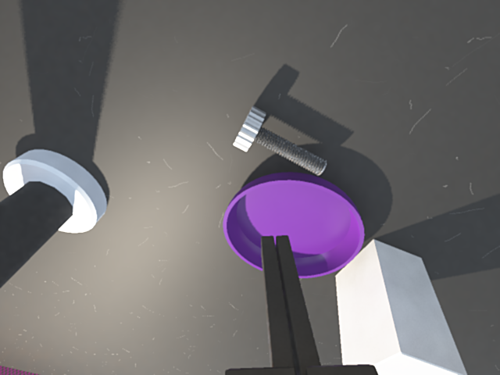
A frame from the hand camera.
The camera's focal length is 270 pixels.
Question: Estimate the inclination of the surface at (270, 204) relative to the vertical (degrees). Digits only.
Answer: 90

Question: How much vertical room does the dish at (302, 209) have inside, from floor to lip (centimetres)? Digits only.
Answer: 1.8

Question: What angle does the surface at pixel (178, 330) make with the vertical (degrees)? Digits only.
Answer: 90

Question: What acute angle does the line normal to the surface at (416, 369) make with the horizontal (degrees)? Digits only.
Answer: 90

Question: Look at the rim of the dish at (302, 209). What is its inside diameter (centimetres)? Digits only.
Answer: 11.0

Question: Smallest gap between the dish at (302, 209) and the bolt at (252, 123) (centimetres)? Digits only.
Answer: 0.5

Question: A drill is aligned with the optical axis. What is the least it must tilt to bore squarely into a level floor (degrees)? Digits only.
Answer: 39

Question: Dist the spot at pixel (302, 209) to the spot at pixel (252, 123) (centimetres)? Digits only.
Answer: 9.7

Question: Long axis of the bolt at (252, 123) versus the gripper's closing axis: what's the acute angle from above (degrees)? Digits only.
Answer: 28

